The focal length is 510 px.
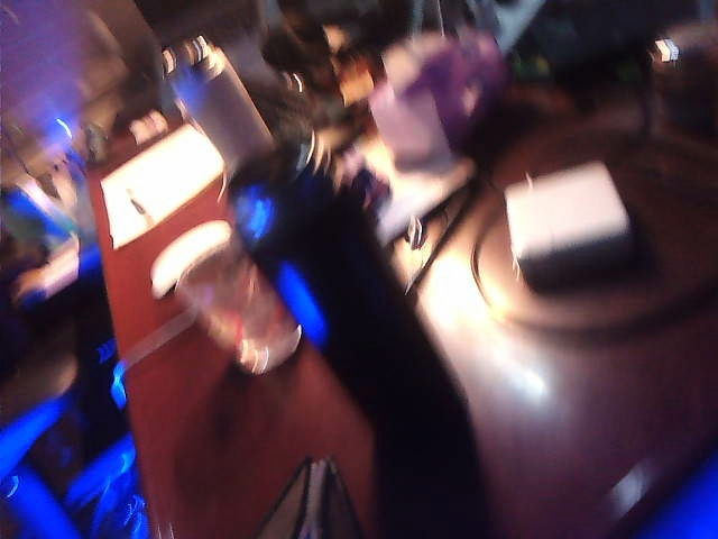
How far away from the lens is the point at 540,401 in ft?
1.01

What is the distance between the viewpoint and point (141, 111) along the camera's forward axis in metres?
1.31

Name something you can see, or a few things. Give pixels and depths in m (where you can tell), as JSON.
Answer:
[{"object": "black thermos", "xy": [359, 326], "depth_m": 0.254}, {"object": "glass cup", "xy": [241, 309]}]

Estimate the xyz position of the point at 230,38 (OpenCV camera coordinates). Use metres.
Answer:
(-0.302, -0.512, 1.147)

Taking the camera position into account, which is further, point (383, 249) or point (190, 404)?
point (190, 404)

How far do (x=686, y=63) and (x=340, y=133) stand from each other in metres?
0.39

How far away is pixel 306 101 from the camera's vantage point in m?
0.78

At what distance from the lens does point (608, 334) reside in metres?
0.32

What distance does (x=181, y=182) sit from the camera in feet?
2.75

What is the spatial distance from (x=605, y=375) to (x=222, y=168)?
2.188ft

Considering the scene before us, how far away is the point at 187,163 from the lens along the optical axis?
0.90m

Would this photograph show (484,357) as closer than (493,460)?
No

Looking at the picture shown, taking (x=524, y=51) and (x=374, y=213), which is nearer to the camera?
(x=374, y=213)

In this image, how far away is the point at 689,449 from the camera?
25.6 cm

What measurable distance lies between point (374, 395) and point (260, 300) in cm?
15.7

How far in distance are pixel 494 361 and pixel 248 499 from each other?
0.19m

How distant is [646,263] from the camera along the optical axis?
13.68 inches

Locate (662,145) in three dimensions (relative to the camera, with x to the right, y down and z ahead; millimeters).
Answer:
(247, -102, 426)
